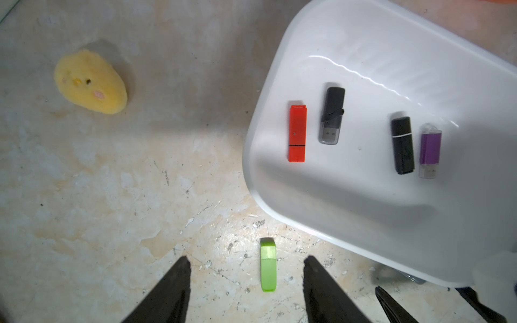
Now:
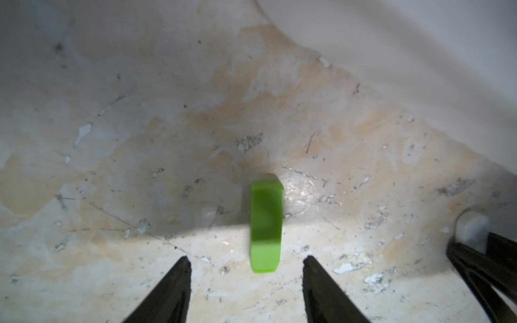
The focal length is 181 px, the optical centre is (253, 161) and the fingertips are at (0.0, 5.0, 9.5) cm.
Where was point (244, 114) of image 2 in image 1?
[256, 212]
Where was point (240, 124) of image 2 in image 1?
[255, 216]
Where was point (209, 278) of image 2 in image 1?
[239, 295]
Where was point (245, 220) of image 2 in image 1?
[258, 261]
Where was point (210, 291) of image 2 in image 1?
[239, 304]
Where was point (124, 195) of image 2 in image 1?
[202, 248]
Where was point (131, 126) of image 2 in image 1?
[209, 218]
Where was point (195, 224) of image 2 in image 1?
[233, 263]
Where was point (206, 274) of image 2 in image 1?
[237, 293]
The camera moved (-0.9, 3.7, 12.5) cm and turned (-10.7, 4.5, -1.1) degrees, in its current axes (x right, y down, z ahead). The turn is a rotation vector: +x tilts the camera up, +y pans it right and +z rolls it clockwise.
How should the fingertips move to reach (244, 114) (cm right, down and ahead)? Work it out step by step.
Same point in image 1: (256, 212)
Lens distortion: small, but non-square pixels can throw off triangulation
Estimated depth ≈ 9.1 cm
Right of the camera ≈ -0.5 cm
Down from the camera ≈ -2.2 cm
From the fingertips = (right, down, depth) − fingertips = (-0.5, -2.2, 9.1) − (0.0, 5.0, 9.5) = (-0.5, -7.2, -0.4) cm
Between the fingers? no
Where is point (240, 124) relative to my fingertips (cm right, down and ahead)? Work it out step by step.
Same point in image 1: (255, 216)
Lens distortion: small, but non-square pixels can throw off triangulation
Estimated depth ≈ 9.3 cm
Right of the camera = (x − centre x) × depth / focal length = (240 − 253) × 9.3 / 181 = -0.7 cm
Down from the camera = (y − centre y) × depth / focal length = (124 − 161) × 9.3 / 181 = -1.9 cm
From the fingertips = (right, down, depth) − fingertips = (-0.7, -1.9, 9.3) − (0.0, 5.0, 9.5) = (-0.7, -6.9, -0.2) cm
Between the fingers? no
